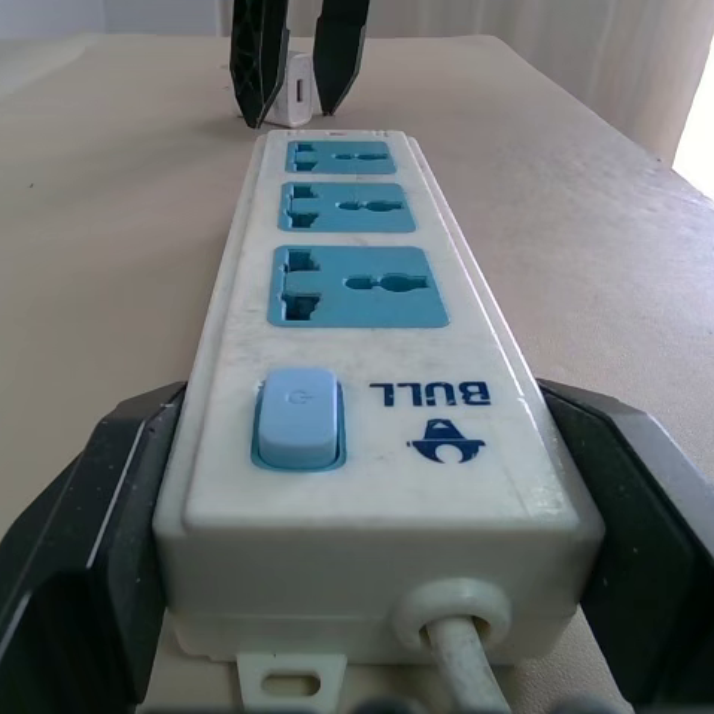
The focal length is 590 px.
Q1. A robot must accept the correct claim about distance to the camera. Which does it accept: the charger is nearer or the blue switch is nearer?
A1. the blue switch is nearer

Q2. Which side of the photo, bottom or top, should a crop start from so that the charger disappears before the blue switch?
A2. top

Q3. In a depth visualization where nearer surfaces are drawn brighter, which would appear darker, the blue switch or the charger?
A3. the charger

